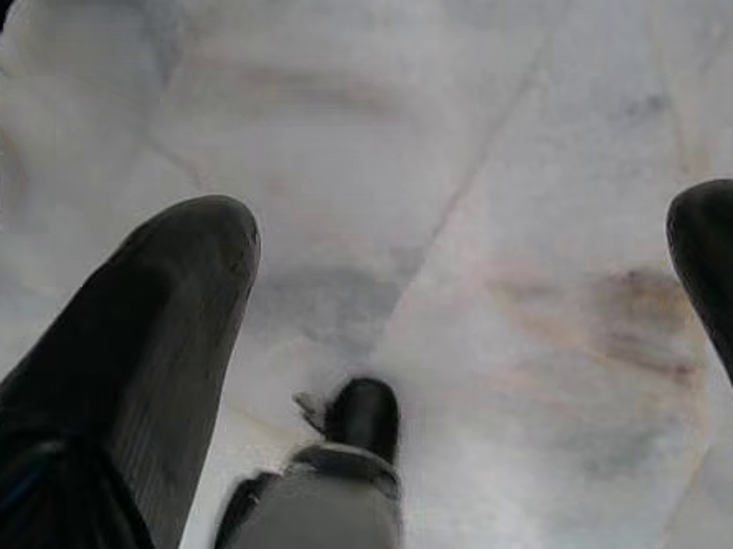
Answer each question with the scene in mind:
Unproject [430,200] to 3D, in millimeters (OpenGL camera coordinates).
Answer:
(60, 70, -627)

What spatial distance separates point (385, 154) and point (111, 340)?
0.580 metres

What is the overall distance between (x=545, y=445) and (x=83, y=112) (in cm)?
54.8

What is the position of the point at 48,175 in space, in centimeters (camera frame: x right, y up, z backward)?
(-31.2, 9.8, -65.6)

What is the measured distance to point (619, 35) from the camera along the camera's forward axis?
2.040 feet

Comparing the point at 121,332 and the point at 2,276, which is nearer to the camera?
the point at 121,332

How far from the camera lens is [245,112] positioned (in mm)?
643

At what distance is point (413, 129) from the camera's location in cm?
62.9

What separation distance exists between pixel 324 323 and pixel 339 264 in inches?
2.26

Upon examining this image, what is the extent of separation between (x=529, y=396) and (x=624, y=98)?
0.294 meters

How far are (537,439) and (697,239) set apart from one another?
0.563 m

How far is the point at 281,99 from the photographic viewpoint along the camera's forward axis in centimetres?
64.1

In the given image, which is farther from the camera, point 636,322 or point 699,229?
point 636,322

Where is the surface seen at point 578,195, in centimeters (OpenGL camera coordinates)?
(19.8, 7.4, -62.0)

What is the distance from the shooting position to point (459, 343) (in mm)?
628

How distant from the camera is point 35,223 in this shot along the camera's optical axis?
0.653 m

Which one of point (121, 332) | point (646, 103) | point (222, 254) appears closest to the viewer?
point (121, 332)

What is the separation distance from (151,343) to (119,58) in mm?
670

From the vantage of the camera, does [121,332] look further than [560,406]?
No

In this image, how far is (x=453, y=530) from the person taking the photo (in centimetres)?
62.5

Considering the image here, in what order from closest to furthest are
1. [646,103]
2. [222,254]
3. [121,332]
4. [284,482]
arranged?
[121,332], [222,254], [284,482], [646,103]

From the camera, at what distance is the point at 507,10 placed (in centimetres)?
62.8

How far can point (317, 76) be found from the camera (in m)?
0.639
